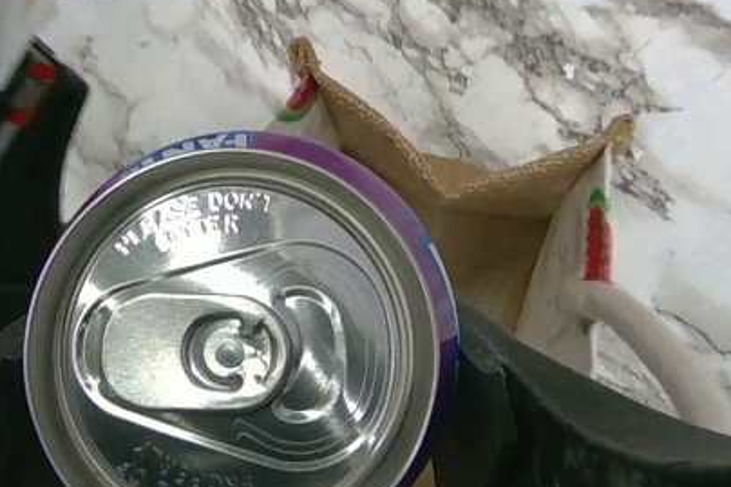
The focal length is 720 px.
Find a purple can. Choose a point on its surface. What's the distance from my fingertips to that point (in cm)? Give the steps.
Where the fingertips would meet: at (256, 299), depth ≈ 14.9 cm
Purple can: at (243, 334), depth ≈ 10.4 cm
Ahead = object depth - fingertip depth = 10.4 - 14.9 = -4.5 cm
Right of the fingertips ≈ 0.0 cm
Down from the fingertips ≈ 0.0 cm
Straight-line distance = √(ahead² + right² + down²) = √((-4.5)² + 0.0² + 0.0²) = 4.5 cm
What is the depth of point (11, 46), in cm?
19.7
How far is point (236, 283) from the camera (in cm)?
10.6
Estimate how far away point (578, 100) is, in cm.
37.5
